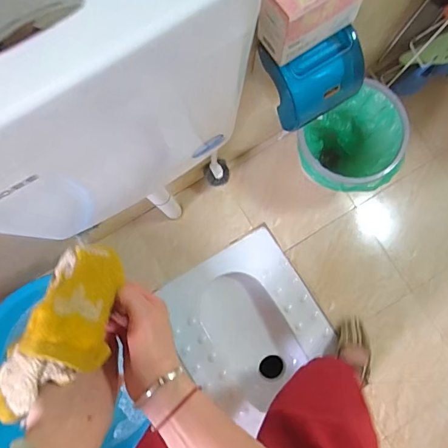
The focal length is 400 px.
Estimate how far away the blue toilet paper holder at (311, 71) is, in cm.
65.2
